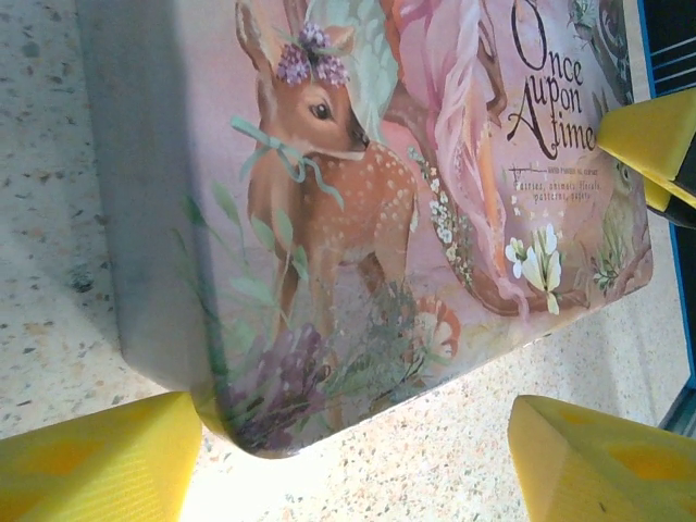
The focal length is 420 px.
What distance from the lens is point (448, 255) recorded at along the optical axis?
0.114 metres

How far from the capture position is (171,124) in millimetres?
77

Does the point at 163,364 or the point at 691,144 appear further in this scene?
the point at 691,144

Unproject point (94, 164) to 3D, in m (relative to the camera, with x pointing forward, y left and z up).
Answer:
(0.137, 0.083, 0.031)

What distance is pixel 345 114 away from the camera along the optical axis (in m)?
0.093

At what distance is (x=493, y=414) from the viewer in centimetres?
26.8

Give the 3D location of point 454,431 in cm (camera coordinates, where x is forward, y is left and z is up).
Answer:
(24.2, -6.1, -9.8)

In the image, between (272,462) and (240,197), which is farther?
(272,462)

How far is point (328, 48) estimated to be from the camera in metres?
0.091

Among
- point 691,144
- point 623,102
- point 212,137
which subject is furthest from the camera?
point 623,102

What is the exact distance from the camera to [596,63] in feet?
0.620

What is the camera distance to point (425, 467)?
0.226 meters

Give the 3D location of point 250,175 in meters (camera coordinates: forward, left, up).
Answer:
(0.076, 0.017, 0.015)

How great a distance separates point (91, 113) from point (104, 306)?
0.062 metres

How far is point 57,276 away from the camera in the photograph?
129mm

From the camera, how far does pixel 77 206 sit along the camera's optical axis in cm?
13.4

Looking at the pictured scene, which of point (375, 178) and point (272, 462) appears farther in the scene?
point (272, 462)

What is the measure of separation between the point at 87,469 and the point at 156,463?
0.015 m

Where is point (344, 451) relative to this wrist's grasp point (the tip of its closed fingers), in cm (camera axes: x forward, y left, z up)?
(9.9, 0.3, -5.3)

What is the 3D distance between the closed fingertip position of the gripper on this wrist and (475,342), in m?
0.044

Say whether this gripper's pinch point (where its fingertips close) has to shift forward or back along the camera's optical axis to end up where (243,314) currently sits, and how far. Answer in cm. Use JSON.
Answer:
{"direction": "back", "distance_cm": 2.0}

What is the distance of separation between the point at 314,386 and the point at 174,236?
39 mm

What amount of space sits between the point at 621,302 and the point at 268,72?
1.486 ft

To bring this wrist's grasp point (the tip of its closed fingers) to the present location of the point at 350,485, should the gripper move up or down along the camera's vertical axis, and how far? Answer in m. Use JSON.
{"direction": "down", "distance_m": 0.069}

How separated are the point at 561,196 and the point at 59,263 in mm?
175

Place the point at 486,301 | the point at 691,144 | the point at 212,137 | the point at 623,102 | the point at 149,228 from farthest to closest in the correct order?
the point at 623,102, the point at 691,144, the point at 486,301, the point at 149,228, the point at 212,137

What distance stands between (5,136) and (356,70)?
107 millimetres
